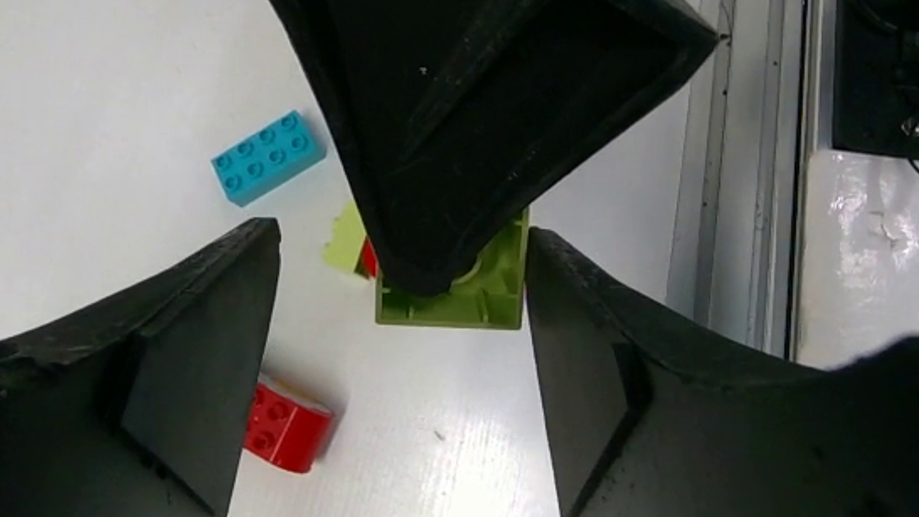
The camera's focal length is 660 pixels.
Q1. fingertips—the teal eight-stud brick located at (276, 154) distance?
A: 5.3in
B: 10.8in
C: 45.8in
D: 22.3in
A1. B

Q2. fingertips—the green lego located at (482, 300) distance?
A: 1.4in
B: 2.2in
C: 3.5in
D: 0.9in
A2. D

Q3. fingertips—the lime yellow-green lego located at (347, 241) distance?
A: 3.1in
B: 6.3in
C: 8.9in
D: 4.5in
A3. C

